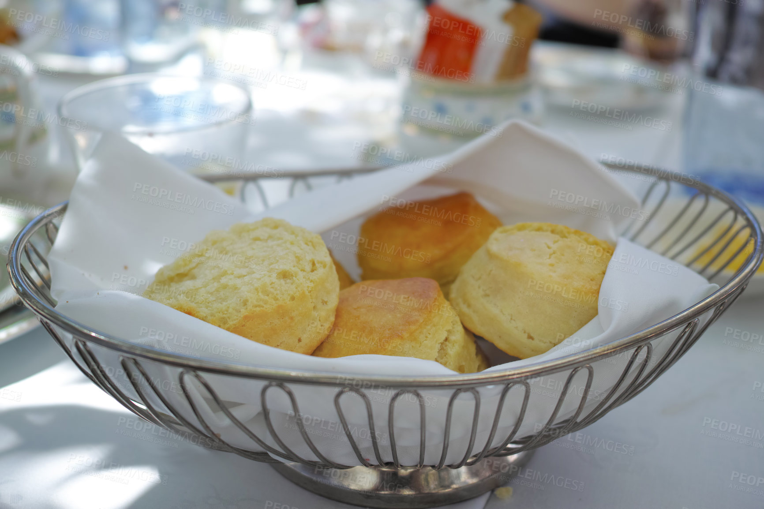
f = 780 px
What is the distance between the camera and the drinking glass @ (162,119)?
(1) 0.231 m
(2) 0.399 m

(2) 0.399 m

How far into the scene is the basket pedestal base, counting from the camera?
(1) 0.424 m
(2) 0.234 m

(2) 0.234 m

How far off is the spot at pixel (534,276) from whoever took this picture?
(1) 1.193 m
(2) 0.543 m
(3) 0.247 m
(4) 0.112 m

(3) 0.247 m

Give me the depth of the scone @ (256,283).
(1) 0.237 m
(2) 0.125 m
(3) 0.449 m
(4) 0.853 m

(1) 0.237 m

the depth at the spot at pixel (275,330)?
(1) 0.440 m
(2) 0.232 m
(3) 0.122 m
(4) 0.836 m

(2) 0.232 m

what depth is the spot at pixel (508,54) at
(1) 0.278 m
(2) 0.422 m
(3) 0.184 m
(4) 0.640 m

(2) 0.422 m

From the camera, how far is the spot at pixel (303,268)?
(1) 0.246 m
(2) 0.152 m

(1) 0.246 m

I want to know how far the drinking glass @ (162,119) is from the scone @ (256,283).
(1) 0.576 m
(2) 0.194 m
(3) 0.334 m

(2) 0.194 m

